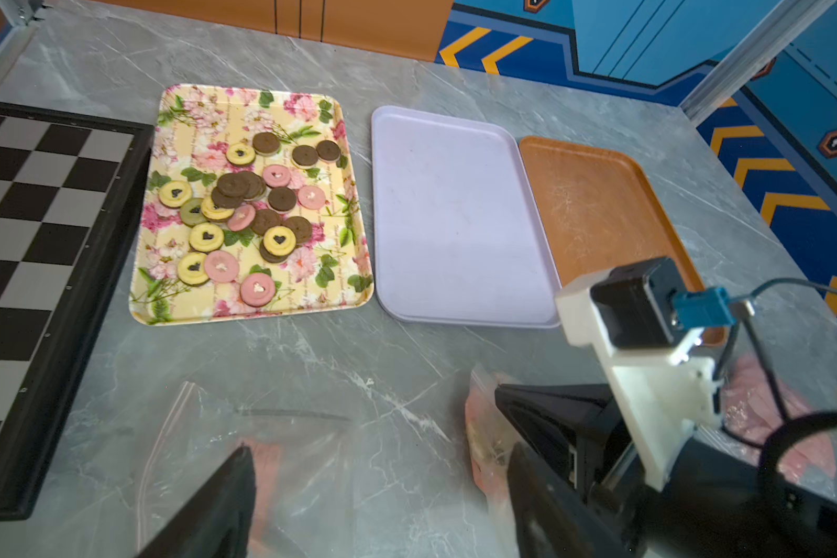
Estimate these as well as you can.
[request] Which way should I jog the tool to line it up with the pink cookie at 256,286, left or right?
[reply] Left
[request] How much more must the gripper move forward for its fingers to be level with the pink cookie at 256,286?
[reply] 223 mm
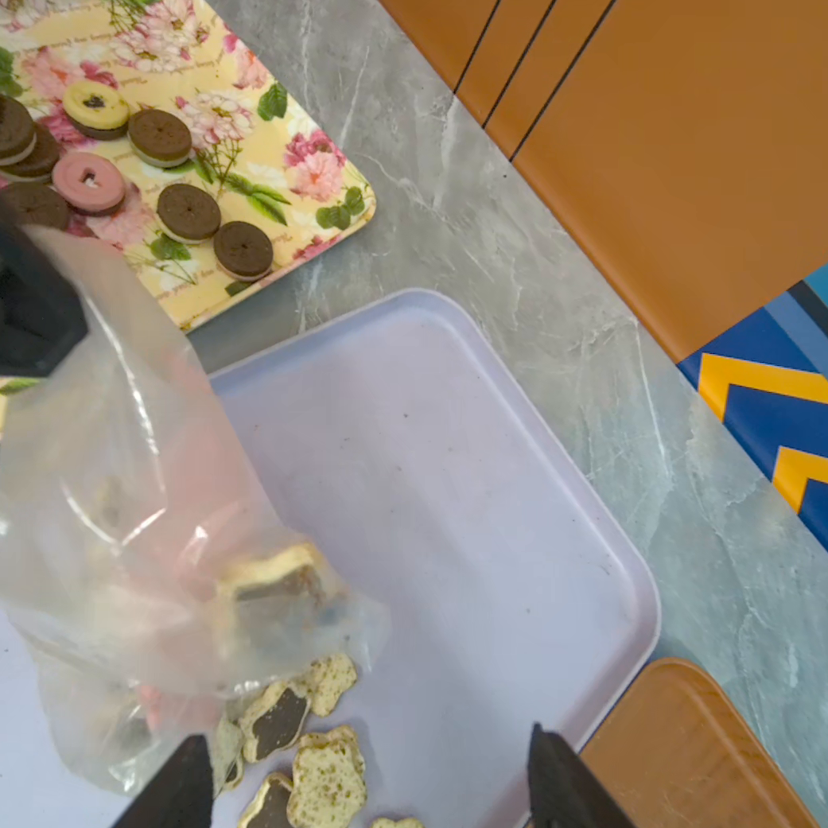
[request] Which way should I jog the tool to line it up with the wooden tray at 678,759, left or right?
[reply] Right
[request] How much more must the gripper move forward for its fingers to be level with the wooden tray at 678,759?
[reply] 113 mm
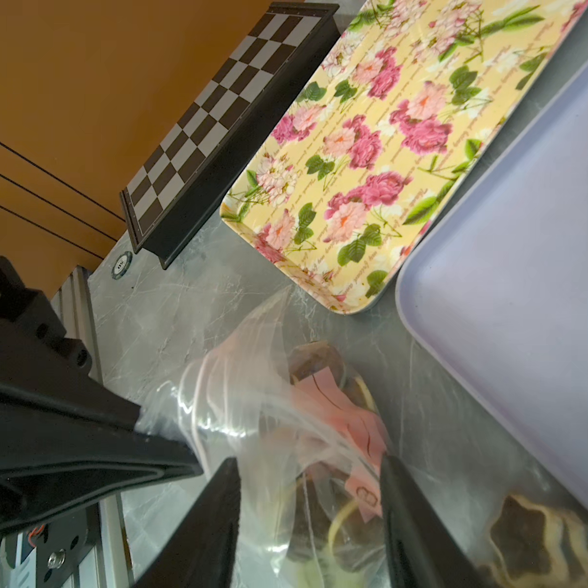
[request] Which way should I jog the tool to line it up with the floral tray at 420,82, left or right?
[reply] Right
[request] How much more must the gripper move forward for its fingers to be level with the floral tray at 420,82?
[reply] 249 mm
